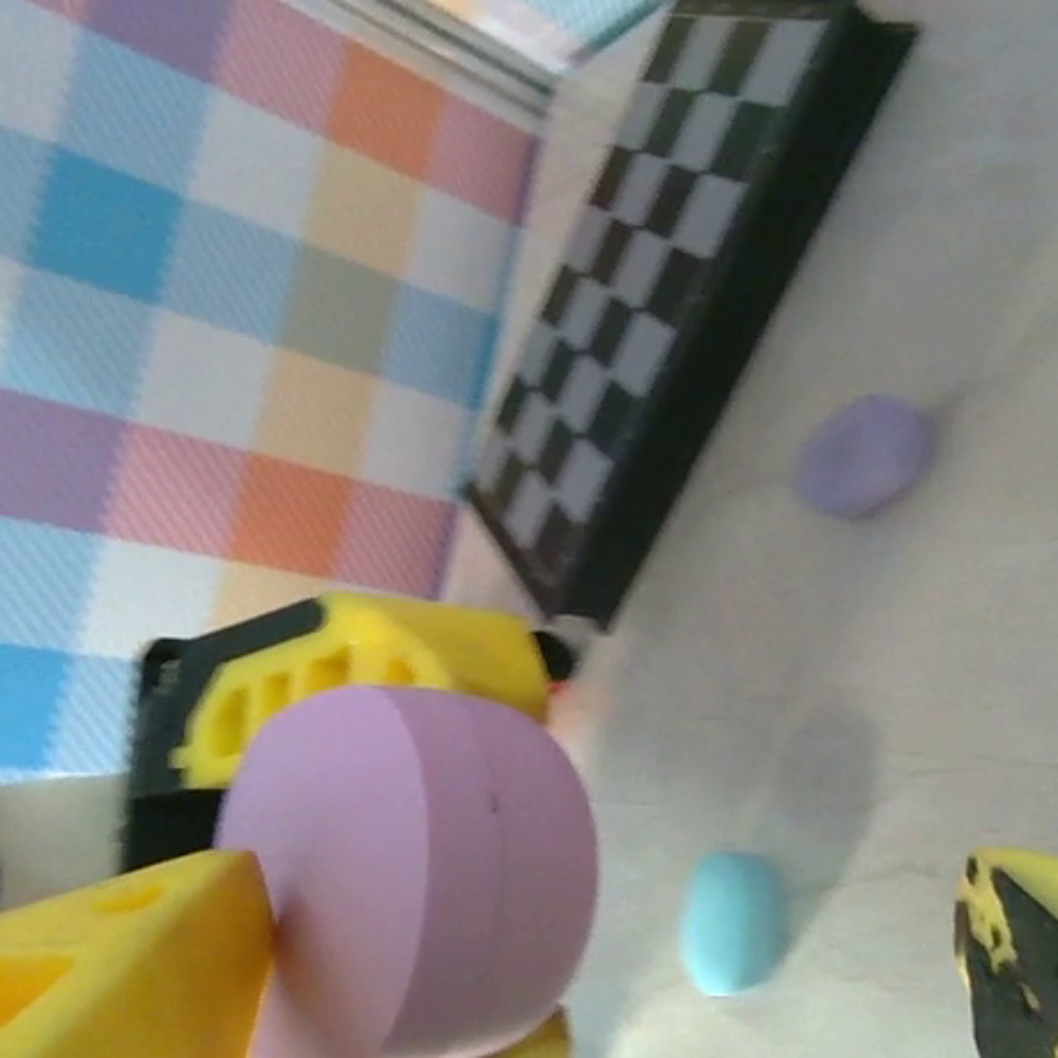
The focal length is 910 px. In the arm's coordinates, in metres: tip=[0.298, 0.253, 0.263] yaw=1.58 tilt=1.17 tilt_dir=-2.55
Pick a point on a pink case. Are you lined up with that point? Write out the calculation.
Pink case: pixel (415, 822)
Going straight down, the gripper lands at: (610, 896)
Offset right in the image ≈ -0.002 m
Offset up in the image ≈ 0.006 m
Image right, in the arm's axes = (cos(yaw), sin(yaw)) = (cos(1.58), sin(1.58)) = (-0.009, 1.000)
Image up, in the arm's axes = (-sin(yaw), cos(yaw)) = (-1.000, -0.009)
Move = offset right × image right + offset up × image up = -0.002 × (-0.009, 1.000) + 0.006 × (-1.000, -0.009) = (-0.006, -0.002) m
Goal = tip + move = (0.298, 0.253) + (-0.006, -0.002) = (0.292, 0.251) m
Distance to move = √((-0.006)² + (-0.002)²) = 0.006 m
Lined up (within 0.02 m)? 0.006 < 0.02, so yes
